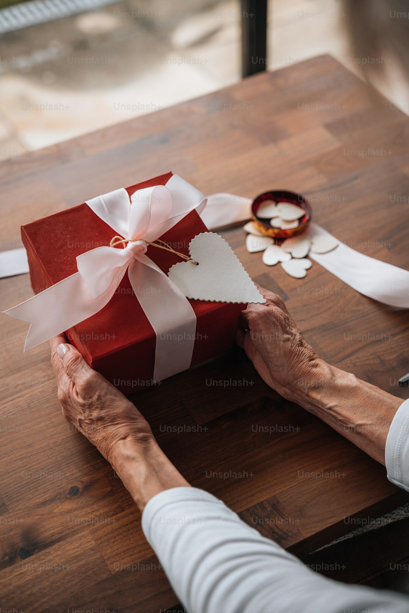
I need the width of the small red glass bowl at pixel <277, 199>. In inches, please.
3.1
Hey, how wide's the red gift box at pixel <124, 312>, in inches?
7.6
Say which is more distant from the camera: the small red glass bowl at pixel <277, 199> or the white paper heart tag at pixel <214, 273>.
small red glass bowl
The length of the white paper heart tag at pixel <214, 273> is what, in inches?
4.0
